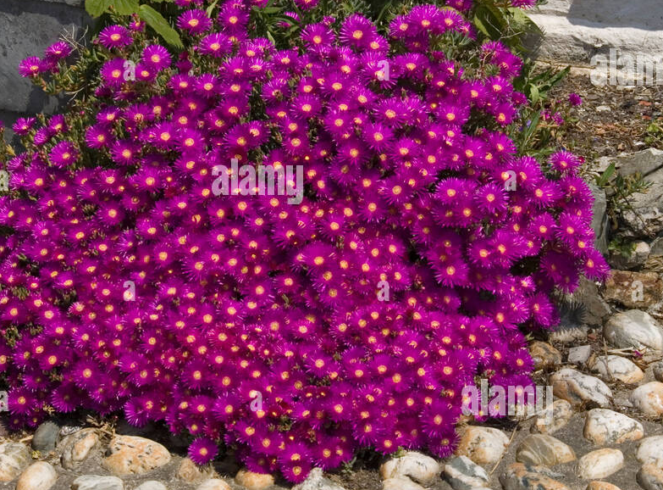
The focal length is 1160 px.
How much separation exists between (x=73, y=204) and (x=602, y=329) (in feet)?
5.13

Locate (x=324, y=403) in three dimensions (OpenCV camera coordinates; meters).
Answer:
(-0.02, 0.37, 2.75)

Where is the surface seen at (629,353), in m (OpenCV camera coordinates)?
(0.84, 0.30, 3.35)

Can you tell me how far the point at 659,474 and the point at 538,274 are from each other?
61 centimetres

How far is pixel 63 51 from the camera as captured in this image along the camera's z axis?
10.9 feet

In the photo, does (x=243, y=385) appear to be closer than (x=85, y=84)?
Yes

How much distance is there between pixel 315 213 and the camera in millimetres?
2926

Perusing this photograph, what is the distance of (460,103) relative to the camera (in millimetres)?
3083

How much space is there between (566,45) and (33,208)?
2.20m

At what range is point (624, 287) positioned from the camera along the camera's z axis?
139 inches

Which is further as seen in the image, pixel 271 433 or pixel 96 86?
pixel 96 86

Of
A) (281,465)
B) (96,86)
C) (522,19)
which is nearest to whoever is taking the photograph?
(281,465)

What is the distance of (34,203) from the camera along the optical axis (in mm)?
3129

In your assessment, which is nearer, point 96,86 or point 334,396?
point 334,396

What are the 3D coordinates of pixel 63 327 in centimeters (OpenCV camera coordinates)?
(-67, 21, 289)

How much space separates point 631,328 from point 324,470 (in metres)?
1.08

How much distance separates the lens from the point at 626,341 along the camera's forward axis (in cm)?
337

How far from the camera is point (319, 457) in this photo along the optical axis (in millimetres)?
2763

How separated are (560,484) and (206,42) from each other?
1475mm

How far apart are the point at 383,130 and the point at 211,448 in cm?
90

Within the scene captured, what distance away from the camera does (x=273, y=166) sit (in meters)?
2.96

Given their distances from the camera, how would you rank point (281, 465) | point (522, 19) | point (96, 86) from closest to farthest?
point (281, 465), point (96, 86), point (522, 19)

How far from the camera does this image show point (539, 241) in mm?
3009
